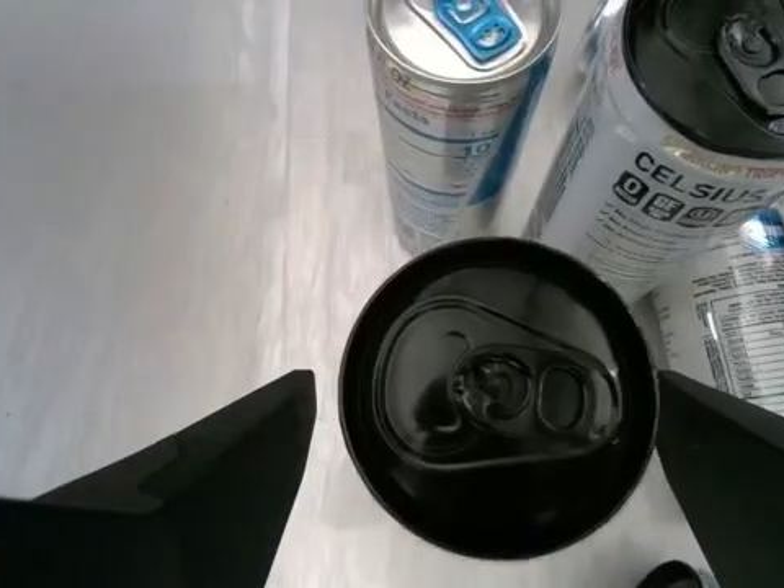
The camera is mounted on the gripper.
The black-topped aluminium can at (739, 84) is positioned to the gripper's right.
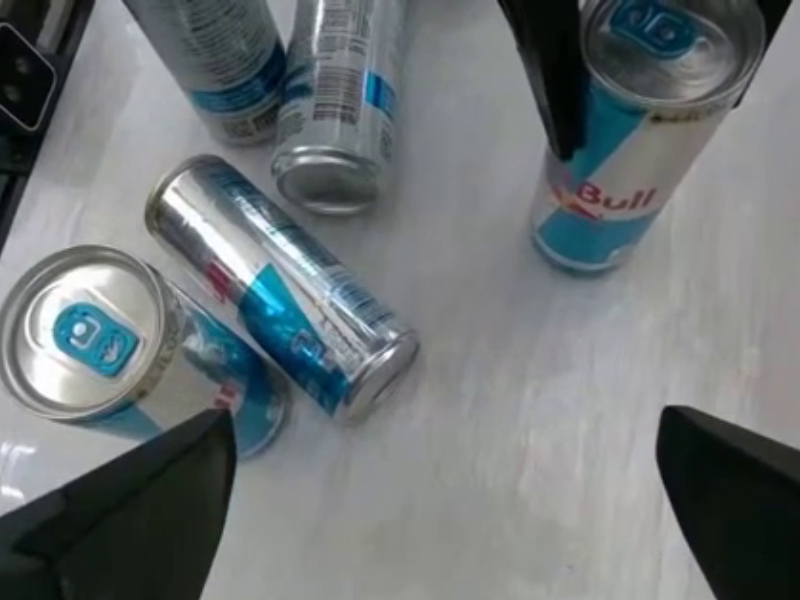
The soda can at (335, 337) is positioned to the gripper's left.
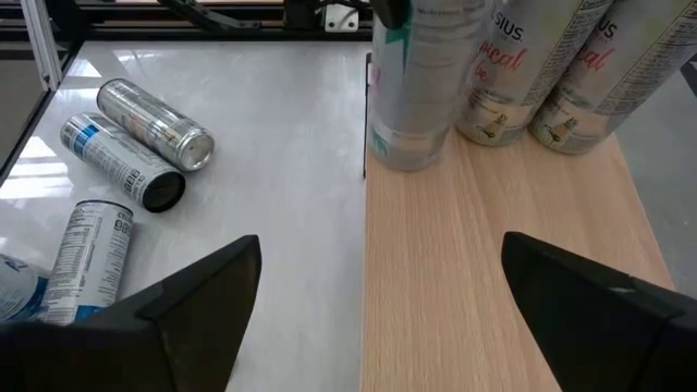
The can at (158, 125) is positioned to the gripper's left.
